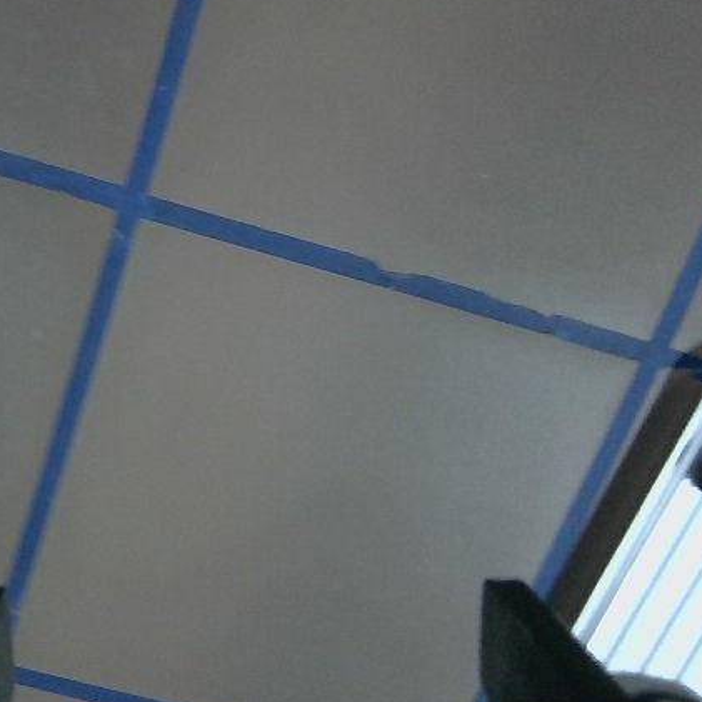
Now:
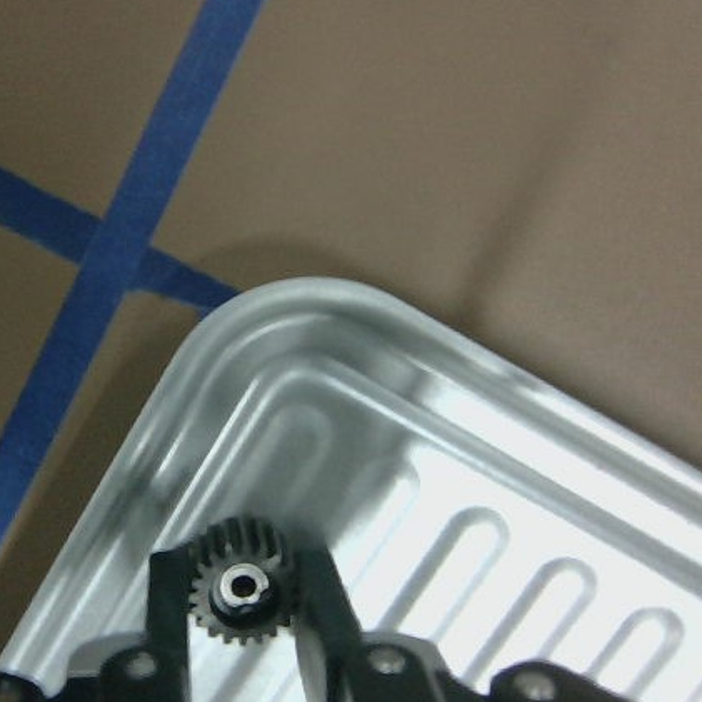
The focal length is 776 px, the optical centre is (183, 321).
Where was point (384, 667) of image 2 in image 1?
on the gripper
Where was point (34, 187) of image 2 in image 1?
[617, 333]
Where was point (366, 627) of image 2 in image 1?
out of view
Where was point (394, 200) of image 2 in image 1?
out of view
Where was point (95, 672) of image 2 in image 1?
on the gripper
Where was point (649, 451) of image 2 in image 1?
out of view
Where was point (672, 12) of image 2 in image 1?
out of view
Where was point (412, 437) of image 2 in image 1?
out of view
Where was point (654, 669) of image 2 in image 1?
out of view
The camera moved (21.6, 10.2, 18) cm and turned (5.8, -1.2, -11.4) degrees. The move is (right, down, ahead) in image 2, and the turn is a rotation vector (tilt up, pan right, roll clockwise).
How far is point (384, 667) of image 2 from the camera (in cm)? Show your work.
Match in image 1: it moves with the camera, so can't triangulate
Depth by eye ≈ 10.8 cm
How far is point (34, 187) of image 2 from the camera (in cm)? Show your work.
Match in image 1: (617, 333)
Lens distortion: small
With the camera's turn undone = (617, 333) rotated by (-5.8, 1.2, 11.4) degrees = (625, 502)
Shift in x = 625 − 34 = 591 px
Pixels from centre = 625 − 183 = 442 px
Depth = (focal length × move right − pixels from centre × move ahead) ÷ shift = (776 × 21.6 − 442 × 18) ÷ 591 = (16761.6 − 7956) ÷ 591 = 8805.6 ÷ 591 = 14.9 cm
